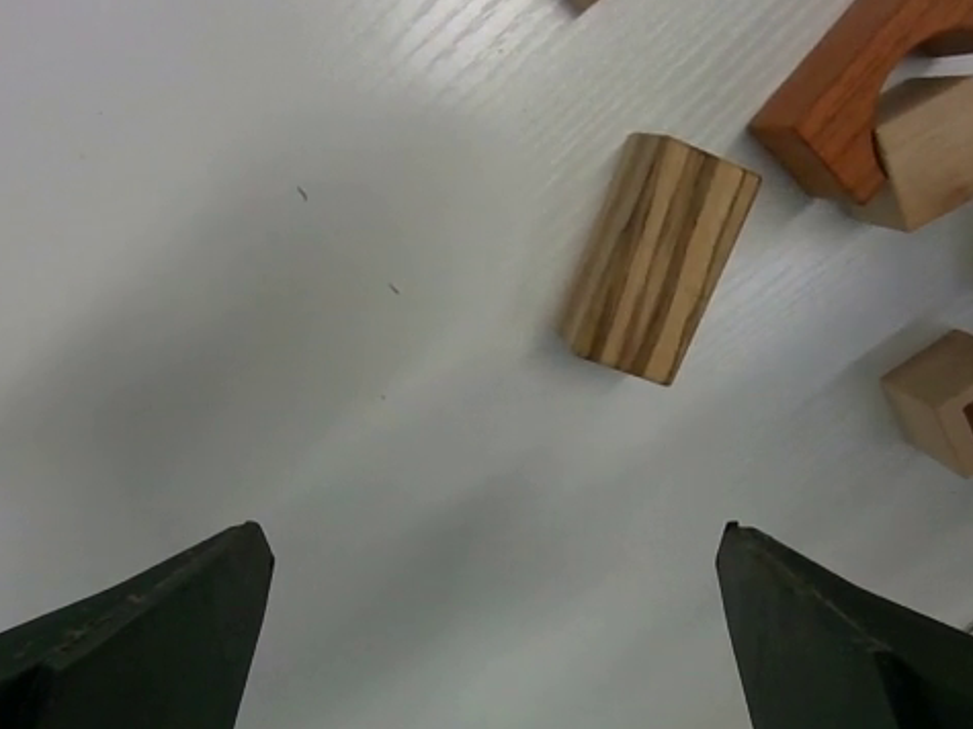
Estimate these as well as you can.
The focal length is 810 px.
Of the tan cube seen at (961,396) or the tan block seen at (674,211), which one would someone be wrong to call the one on the right in this photo?
Answer: the tan block
In the camera view, which side of the tan block seen at (674,211), left or right, faces away from the gripper?
Answer: right
If the robot shifts sideways to the camera's left, does it go away from or toward the tan cube seen at (961,396)?
Answer: away from
